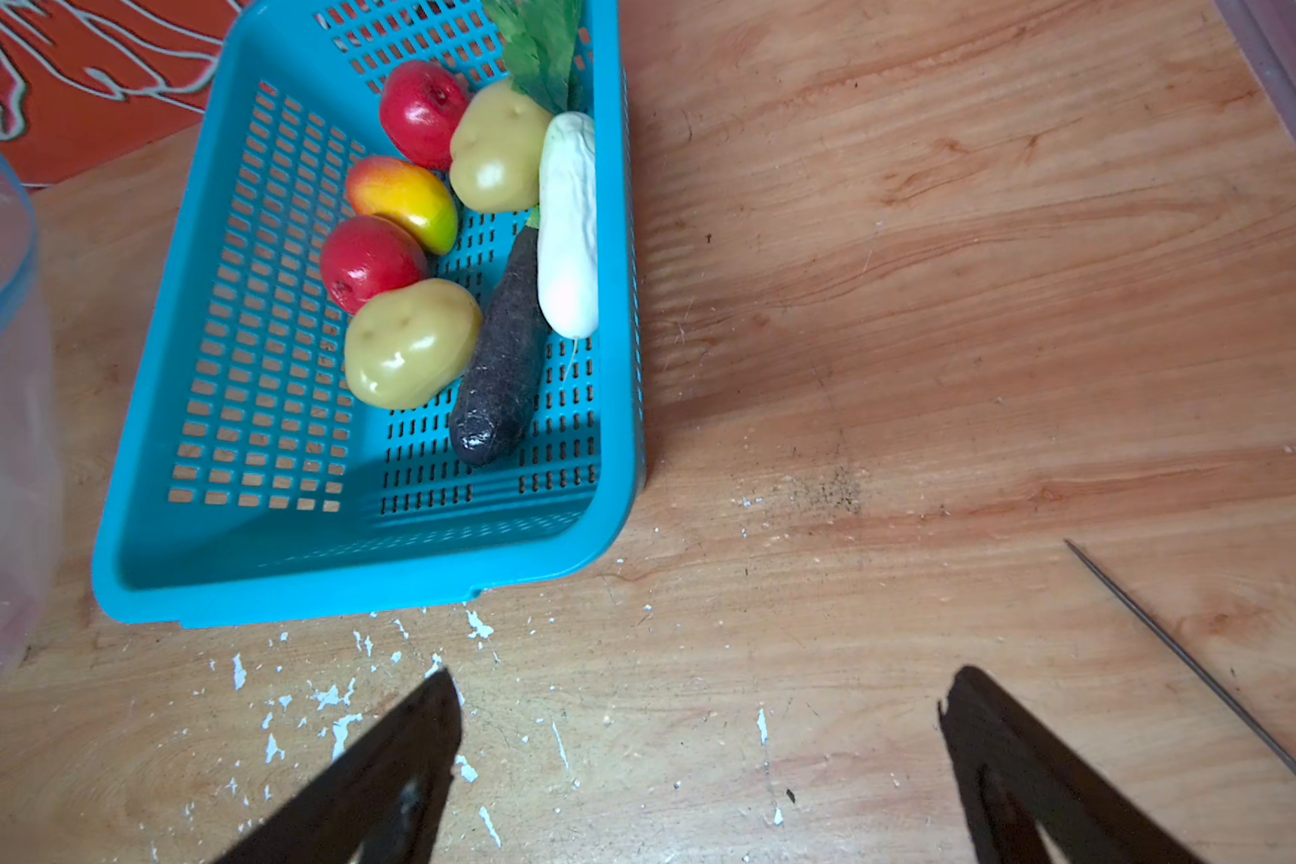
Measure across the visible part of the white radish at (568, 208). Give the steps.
Physical size ≈ 12.5 cm
Endpoints: (568, 112), (568, 337)
Size in pixels = 337 - 112 = 225 px
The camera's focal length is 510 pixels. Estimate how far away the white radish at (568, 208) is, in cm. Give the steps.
Distance = focal length · physical size / size in pixels = 510 · 12.5 / 225 = 28.3 cm
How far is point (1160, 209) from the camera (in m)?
0.248
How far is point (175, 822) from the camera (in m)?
0.305
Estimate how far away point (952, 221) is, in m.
0.275
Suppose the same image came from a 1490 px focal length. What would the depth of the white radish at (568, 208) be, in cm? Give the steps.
Distance = focal length · physical size / size in pixels = 1490 · 12.5 / 225 = 82.8 cm
